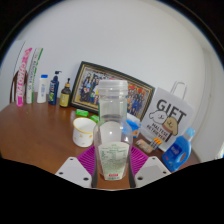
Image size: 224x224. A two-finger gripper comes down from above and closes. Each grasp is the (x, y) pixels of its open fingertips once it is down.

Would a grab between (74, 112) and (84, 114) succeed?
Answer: No

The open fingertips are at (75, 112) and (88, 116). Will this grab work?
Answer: Yes

